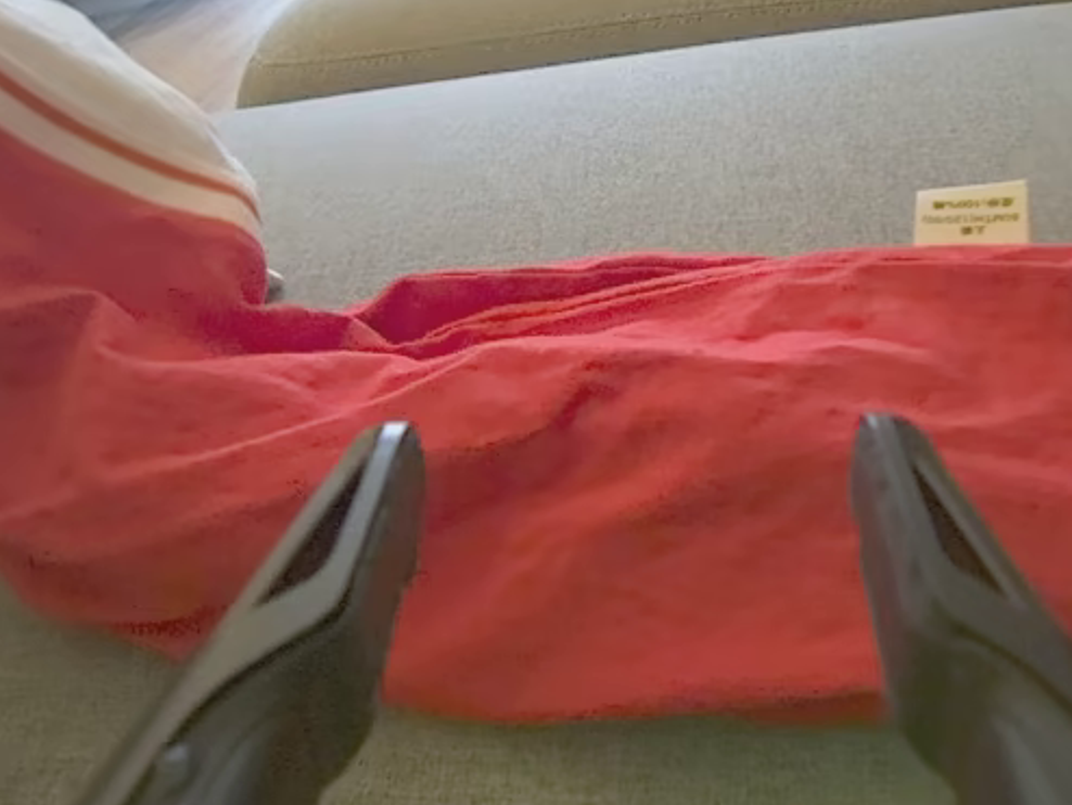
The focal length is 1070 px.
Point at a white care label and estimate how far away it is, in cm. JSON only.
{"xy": [968, 215], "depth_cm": 25.3}
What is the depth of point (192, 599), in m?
0.22
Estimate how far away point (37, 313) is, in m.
0.24
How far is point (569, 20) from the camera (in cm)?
67.3
